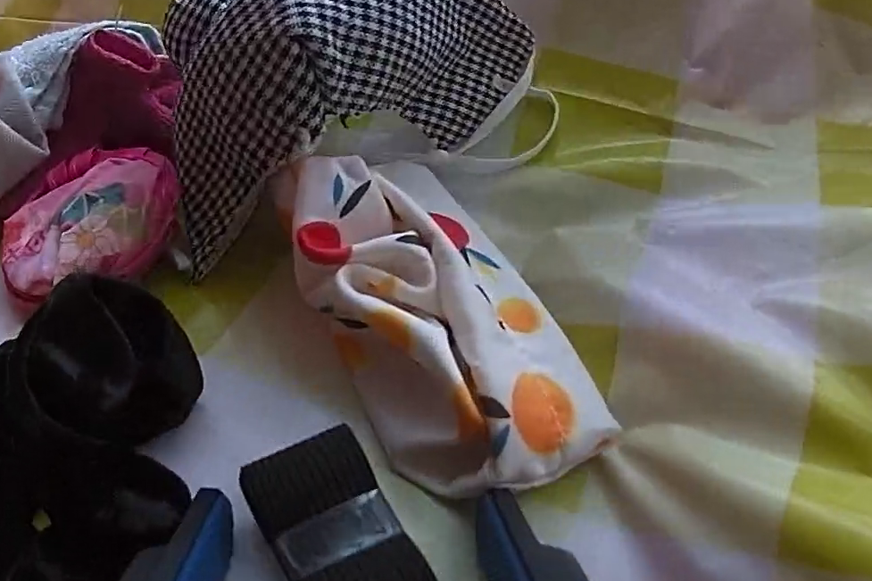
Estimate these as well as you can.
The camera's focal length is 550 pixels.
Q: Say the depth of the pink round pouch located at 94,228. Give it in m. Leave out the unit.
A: 0.159
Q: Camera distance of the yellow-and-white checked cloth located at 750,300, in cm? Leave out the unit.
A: 11.9
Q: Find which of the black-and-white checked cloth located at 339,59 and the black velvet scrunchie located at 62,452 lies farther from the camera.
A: black-and-white checked cloth
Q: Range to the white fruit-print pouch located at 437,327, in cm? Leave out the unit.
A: 12.4
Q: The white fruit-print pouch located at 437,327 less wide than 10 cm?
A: yes
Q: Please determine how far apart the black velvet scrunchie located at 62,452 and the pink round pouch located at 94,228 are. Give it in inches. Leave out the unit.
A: 3.3
